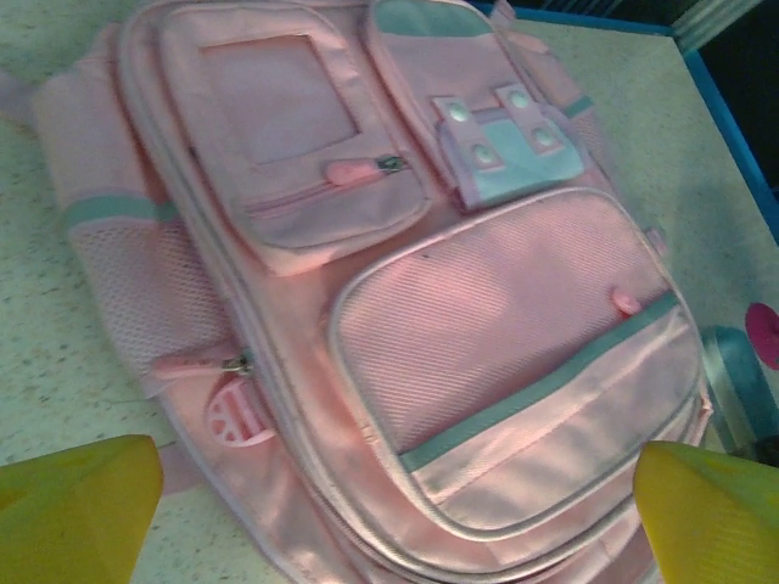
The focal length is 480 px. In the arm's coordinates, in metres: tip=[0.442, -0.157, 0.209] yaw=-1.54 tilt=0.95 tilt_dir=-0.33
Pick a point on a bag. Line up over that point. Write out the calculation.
Bag: at (382, 288)
Spot straight below the gripper: (255, 475)
Offset right in the image ≈ 0.043 m
Offset up in the image ≈ 0.086 m
Image right, in the arm's axes = (cos(yaw), sin(yaw)) = (cos(-1.54), sin(-1.54)) = (0.031, -1.000)
Image up, in the arm's axes = (-sin(yaw), cos(yaw)) = (1.000, 0.031)
Move = offset right × image right + offset up × image up = 0.043 × (0.031, -1.000) + 0.086 × (1.000, 0.031) = (0.087, -0.040) m
Goal = tip + move = (0.442, -0.157) + (0.087, -0.040) = (0.529, -0.197) m
Length of the move = √(0.087² + (-0.040)²) = 0.096 m
Lined up before moving (within 0.02 m)? 0.096 ≥ 0.02, so no
